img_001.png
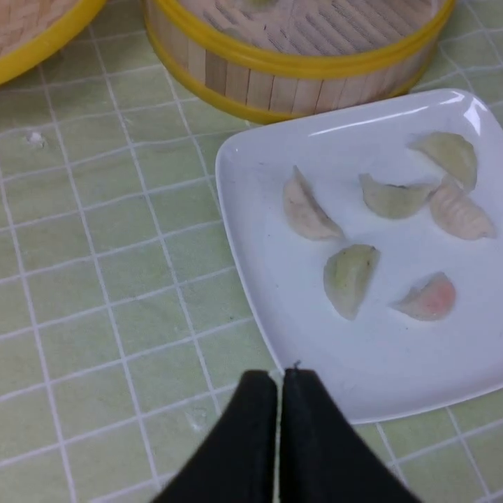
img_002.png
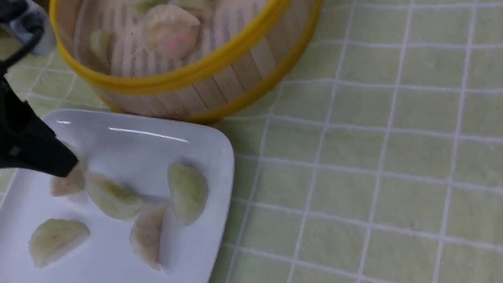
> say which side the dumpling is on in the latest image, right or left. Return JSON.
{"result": "left"}
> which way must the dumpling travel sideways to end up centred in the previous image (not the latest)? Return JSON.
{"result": "left"}
